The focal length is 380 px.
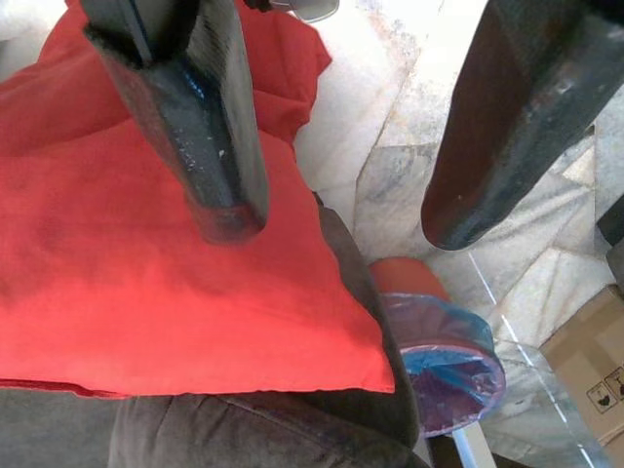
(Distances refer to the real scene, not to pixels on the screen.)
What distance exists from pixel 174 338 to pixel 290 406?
0.107 meters

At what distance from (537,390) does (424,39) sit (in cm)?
102.6

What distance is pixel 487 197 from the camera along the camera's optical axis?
0.242 ft

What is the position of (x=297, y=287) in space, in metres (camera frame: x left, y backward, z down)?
(0.011, -0.252, 0.032)

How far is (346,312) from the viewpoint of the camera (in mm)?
267

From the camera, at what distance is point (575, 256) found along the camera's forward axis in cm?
81.5

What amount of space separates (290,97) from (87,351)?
39.8cm

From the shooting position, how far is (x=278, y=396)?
0.275m

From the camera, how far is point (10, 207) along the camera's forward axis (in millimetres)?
195

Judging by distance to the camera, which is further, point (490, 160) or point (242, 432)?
point (242, 432)

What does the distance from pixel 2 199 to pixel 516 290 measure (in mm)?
926

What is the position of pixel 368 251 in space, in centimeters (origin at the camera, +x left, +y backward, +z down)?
(-11.1, -80.0, 2.6)

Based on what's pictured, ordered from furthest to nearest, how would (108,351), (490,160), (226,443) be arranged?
1. (226,443)
2. (108,351)
3. (490,160)

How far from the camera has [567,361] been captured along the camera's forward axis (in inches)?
35.27

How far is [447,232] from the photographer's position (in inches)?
3.63

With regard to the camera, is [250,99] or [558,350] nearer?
[250,99]

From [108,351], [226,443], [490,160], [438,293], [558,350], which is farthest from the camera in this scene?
[558,350]

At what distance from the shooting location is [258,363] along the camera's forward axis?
0.751 ft

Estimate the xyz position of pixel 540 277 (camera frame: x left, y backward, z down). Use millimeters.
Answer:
(-503, -847, 86)

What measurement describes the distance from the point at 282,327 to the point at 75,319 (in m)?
0.111

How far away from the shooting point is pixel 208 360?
21.9cm

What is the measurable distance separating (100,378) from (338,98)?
53.1 centimetres

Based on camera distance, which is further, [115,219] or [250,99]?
[115,219]
